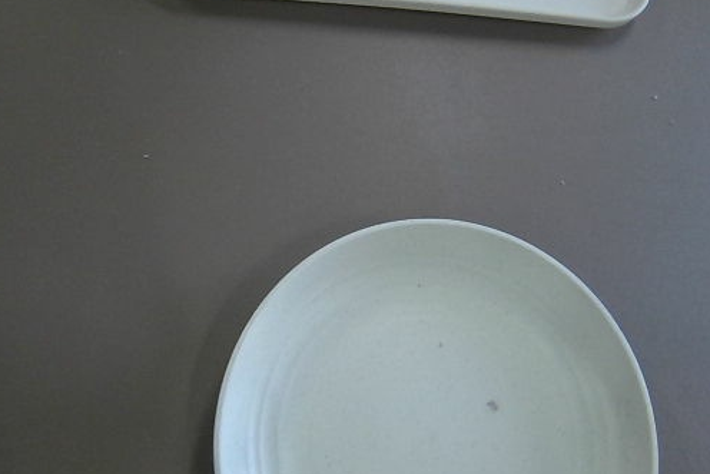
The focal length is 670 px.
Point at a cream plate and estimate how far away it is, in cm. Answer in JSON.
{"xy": [435, 401], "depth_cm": 31.8}
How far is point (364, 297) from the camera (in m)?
0.32
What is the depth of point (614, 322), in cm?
35.0
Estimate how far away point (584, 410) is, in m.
0.32
